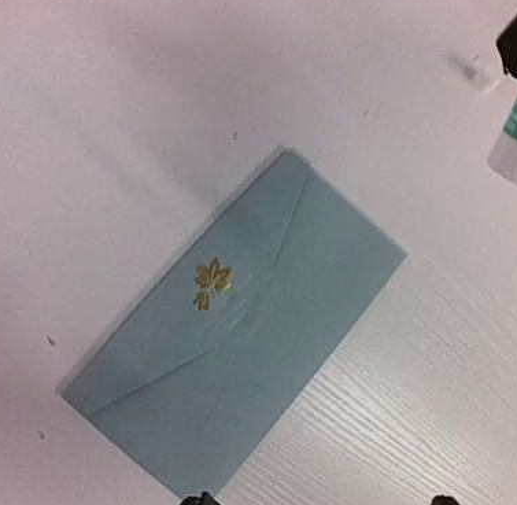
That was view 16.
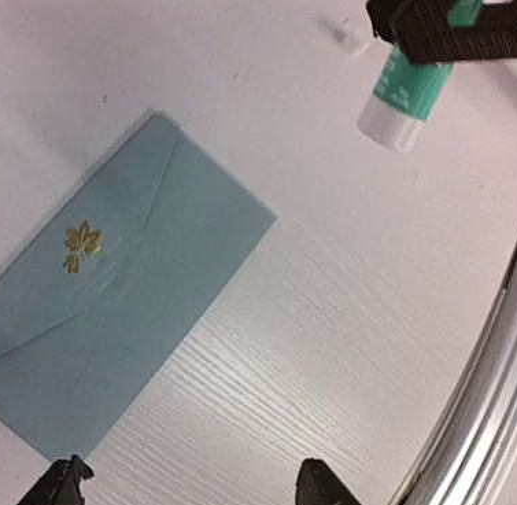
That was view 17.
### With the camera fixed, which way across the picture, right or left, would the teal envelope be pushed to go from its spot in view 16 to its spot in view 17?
left

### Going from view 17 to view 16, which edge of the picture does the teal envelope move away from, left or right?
left

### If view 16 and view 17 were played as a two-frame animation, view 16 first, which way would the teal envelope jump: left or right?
left

